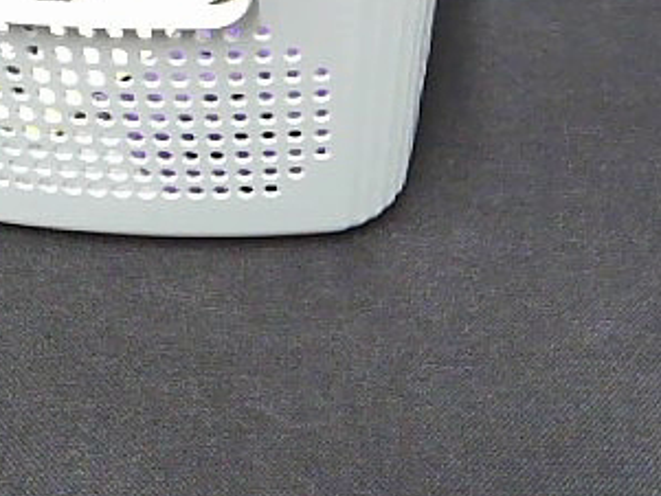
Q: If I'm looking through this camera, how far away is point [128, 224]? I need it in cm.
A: roughly 41.9 cm
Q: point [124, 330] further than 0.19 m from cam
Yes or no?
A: yes
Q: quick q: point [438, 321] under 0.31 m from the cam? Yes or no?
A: no
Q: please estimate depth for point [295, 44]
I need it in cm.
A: roughly 34.6 cm
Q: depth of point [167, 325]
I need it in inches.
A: roughly 15.9 in
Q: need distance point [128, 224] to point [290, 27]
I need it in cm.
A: roughly 12.0 cm
